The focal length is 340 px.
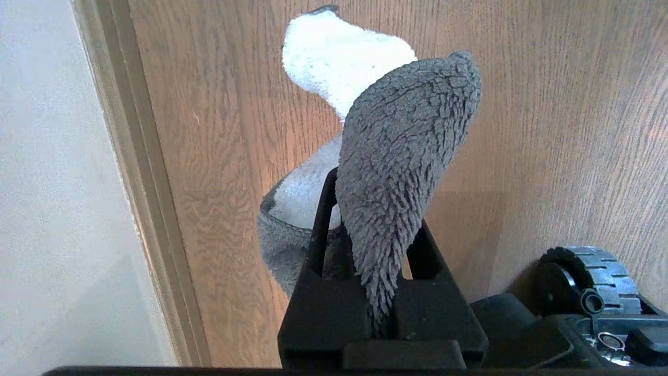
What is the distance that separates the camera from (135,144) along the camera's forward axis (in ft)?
1.352

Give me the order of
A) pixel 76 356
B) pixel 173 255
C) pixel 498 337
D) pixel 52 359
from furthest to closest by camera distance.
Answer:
pixel 173 255 → pixel 498 337 → pixel 76 356 → pixel 52 359

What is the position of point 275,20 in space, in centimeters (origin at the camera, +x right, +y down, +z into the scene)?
(-6.8, -20.7, 40.1)

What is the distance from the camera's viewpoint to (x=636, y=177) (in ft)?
1.556

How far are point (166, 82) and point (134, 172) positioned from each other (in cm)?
12.0

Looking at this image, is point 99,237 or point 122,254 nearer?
point 99,237

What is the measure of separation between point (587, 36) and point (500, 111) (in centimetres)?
12.5

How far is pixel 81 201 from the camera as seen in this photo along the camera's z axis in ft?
1.140

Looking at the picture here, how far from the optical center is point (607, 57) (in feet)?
1.350

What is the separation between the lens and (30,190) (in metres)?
0.290

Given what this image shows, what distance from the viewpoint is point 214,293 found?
0.573 meters

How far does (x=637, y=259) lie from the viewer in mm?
529

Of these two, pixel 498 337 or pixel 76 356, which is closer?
pixel 76 356

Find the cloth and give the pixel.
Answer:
(402, 156)

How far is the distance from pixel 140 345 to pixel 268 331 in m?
0.213

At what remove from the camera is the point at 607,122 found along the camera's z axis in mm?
444

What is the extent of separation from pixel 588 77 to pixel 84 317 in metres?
0.651

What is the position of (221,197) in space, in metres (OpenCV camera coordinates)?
(-0.164, 0.004, 0.499)
